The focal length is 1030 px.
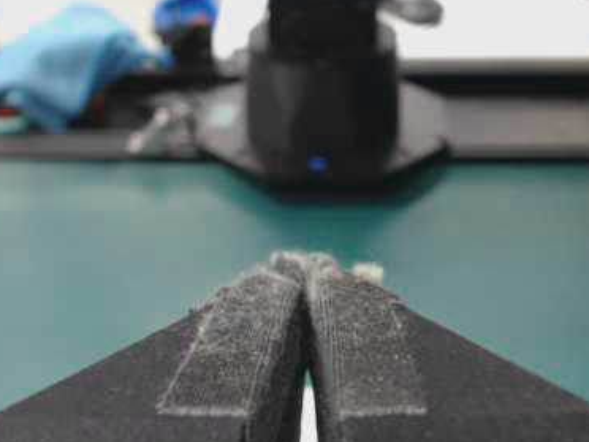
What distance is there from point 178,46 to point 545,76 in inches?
13.75

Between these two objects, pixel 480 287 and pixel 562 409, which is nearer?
pixel 562 409

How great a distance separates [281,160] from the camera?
79.3 centimetres

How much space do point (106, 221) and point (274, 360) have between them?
25.04 inches

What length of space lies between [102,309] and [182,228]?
0.108 m

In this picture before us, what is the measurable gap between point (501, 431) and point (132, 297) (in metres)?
0.581

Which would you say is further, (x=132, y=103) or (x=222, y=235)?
(x=132, y=103)

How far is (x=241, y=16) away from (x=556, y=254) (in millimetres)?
499

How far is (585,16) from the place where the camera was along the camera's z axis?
1106 millimetres

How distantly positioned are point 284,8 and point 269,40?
1.32 inches

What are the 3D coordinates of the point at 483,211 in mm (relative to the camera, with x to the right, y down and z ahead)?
(139, -7, 750)

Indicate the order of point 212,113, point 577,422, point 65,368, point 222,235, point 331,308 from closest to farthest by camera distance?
point 577,422 < point 331,308 < point 65,368 < point 222,235 < point 212,113

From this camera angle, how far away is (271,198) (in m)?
0.764

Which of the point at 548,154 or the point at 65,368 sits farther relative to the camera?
the point at 548,154

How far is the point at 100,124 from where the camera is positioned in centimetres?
89.9

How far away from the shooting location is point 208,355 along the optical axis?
4.17 inches

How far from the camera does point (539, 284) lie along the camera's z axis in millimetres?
667

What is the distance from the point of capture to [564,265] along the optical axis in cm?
68.8

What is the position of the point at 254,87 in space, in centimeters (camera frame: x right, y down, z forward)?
(-3.2, -10.5, 81.4)

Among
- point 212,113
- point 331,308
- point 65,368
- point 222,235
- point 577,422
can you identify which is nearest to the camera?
point 577,422

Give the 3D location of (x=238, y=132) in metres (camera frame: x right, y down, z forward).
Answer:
(-0.046, -0.072, 0.841)

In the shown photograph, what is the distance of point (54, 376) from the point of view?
58.2 cm

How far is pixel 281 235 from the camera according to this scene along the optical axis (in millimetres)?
718
